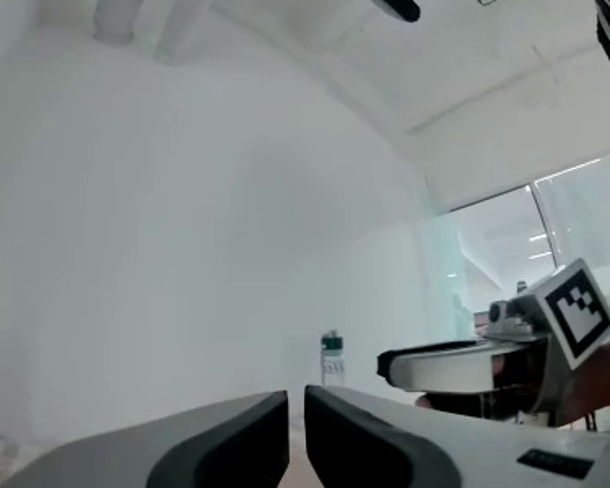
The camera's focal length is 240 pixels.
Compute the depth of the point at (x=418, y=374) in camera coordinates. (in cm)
The depth is 14.8 centimeters.
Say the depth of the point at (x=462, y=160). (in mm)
Looks like 2321 millimeters.
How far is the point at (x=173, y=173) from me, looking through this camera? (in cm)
Maybe 61.3 centimeters.
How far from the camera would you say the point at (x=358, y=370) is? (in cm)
87.5 centimeters or so.
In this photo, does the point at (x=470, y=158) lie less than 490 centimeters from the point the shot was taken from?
yes
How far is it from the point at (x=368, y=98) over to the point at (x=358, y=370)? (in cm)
Straight line: 202.2 centimeters.
